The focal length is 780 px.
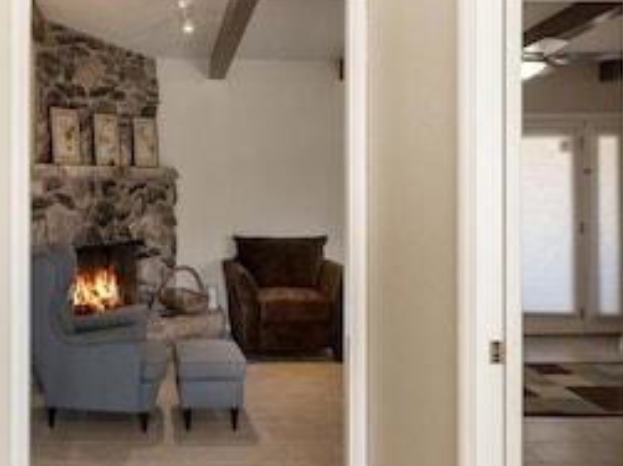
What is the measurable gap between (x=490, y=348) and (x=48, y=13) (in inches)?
179

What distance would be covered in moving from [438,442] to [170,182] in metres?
4.98

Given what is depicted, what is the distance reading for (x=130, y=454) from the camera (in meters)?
3.90

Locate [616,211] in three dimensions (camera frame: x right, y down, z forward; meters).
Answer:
(2.81, -0.22, 7.78)

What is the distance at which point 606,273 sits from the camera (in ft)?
26.0

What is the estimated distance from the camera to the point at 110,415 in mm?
4556

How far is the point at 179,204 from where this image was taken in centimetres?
697

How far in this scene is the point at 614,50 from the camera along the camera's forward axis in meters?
6.44

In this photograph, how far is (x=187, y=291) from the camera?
6.58 metres

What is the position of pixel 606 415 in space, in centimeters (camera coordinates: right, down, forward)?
(174, 109, 505)

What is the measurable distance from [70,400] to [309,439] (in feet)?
4.29

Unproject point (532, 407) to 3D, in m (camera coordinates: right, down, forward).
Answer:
(1.35, 1.09, 5.17)

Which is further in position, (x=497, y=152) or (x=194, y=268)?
(x=194, y=268)

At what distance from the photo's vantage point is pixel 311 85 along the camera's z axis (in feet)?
24.0

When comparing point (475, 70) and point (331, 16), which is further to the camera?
point (331, 16)

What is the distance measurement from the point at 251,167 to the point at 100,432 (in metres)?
3.46

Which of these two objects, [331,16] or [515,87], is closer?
[515,87]

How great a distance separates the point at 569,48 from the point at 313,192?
2464 millimetres

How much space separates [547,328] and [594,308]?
493mm

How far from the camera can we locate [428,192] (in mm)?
2294

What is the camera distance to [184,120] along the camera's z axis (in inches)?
276

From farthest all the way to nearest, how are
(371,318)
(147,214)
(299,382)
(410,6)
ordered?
(147,214), (299,382), (371,318), (410,6)

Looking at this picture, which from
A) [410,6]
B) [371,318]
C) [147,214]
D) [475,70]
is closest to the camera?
[475,70]
